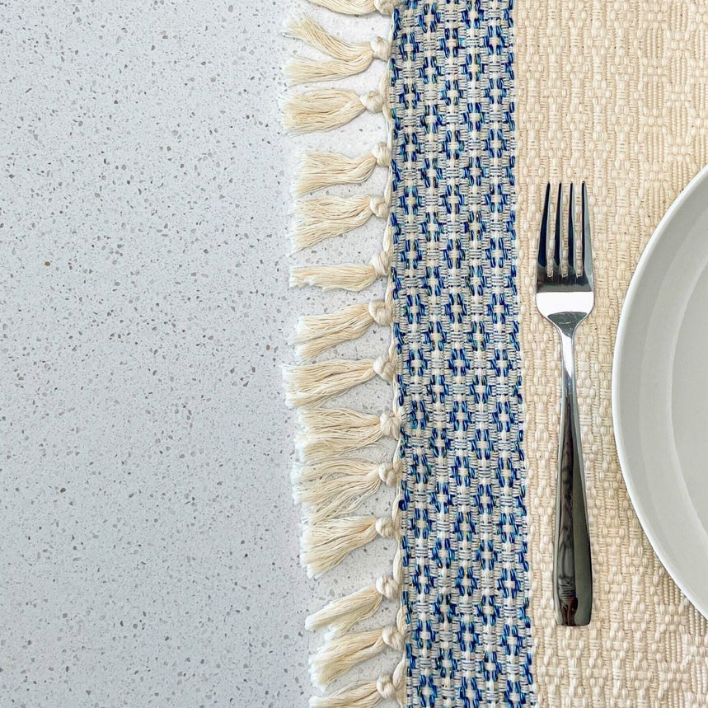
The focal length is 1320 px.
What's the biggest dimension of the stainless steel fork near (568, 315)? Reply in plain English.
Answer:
The physical length of the stainless steel fork near (568, 315) comes to roughly 19.0 centimeters.
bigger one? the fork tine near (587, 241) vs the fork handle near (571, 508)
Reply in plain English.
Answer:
In the comparison of the fork tine near (587, 241) and the fork handle near (571, 508), the larger is the fork handle.
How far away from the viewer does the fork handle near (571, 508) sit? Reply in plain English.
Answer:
The camera is separated from the fork handle near (571, 508) by 57.3 centimeters.
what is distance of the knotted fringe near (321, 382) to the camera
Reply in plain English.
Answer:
The knotted fringe near (321, 382) is at a depth of 59.7 centimeters.
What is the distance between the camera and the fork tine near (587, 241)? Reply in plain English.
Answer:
The z-distance from the camera to the fork tine near (587, 241) is 58.0 centimeters.
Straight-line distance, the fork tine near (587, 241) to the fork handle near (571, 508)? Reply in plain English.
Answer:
In the real scene, the fork tine near (587, 241) and the fork handle near (571, 508) are separated by 11.6 centimeters, point to point.
